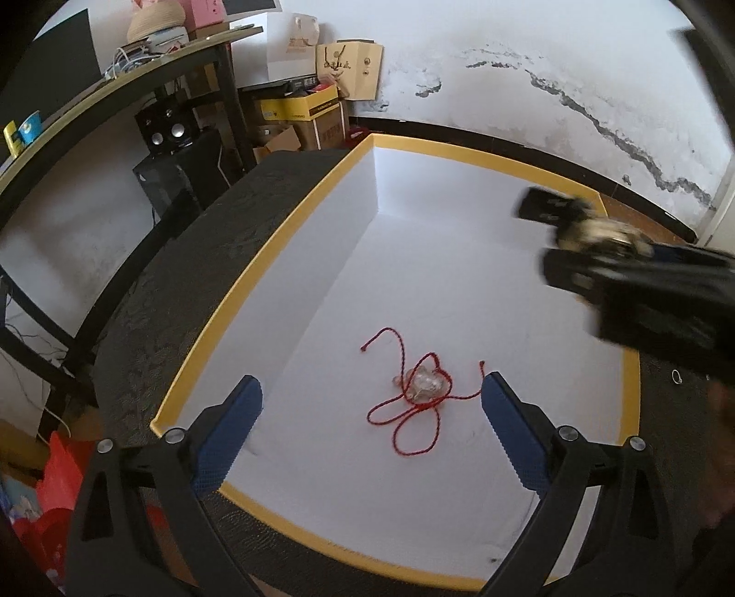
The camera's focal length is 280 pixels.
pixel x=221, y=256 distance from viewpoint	32.1 cm
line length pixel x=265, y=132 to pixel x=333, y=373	123.3 cm
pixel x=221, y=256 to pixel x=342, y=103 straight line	127.6 cm
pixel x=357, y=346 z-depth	24.1 cm
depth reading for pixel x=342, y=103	118.4 cm
